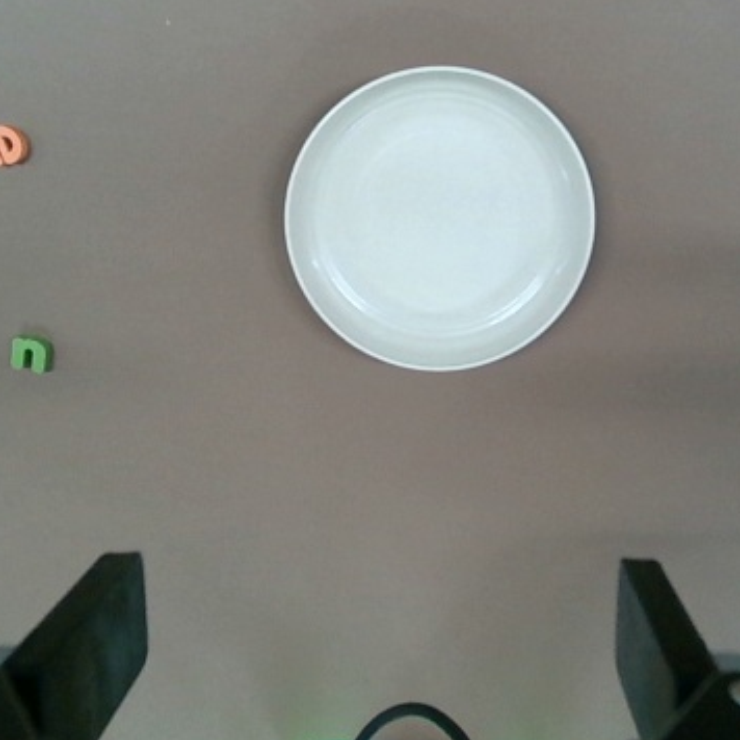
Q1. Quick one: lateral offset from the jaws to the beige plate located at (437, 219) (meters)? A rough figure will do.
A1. 0.01 meters to the right, approximately.

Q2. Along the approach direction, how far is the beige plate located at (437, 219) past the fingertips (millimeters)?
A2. 380 millimeters.

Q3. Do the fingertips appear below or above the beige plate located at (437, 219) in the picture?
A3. The fingertips appear below the beige plate located at (437, 219) in the picture.

